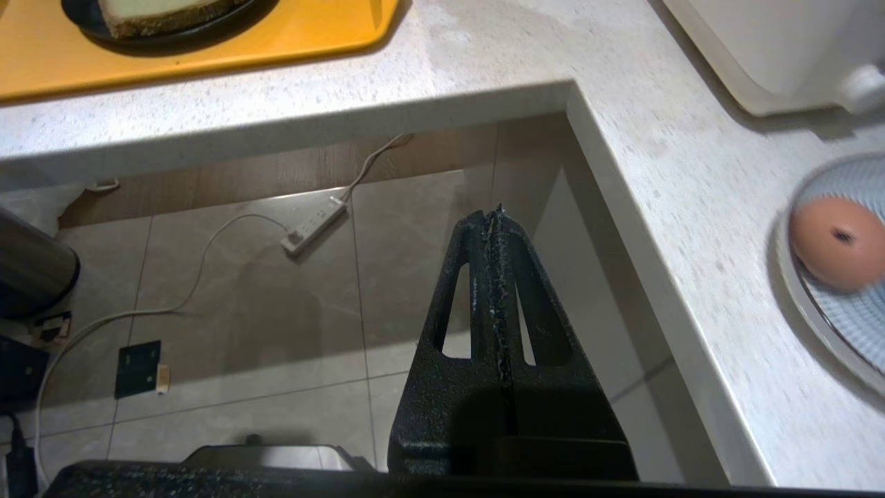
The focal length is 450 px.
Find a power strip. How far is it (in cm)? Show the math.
Location: (302, 234)
Endpoints: (285, 250), (339, 200)
Size in the image = √((339 − 285)² + (250 − 200)²) = 74 px
Actual size ≈ 20.7 cm
Depth = focal length × actual size ÷ size in the image = 450 × 20.7 ÷ 74 = 125.9 cm
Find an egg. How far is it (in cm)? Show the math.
Location: (837, 230)
Endpoints: (837, 198), (837, 288)
Size in the image = 288 − 198 = 90 px
Actual size ≈ 5.1 cm
Depth = focal length × actual size ÷ size in the image = 450 × 5.1 ÷ 90 = 25.5 cm
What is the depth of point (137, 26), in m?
0.38
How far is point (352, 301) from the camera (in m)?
1.17
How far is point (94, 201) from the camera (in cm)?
136.5
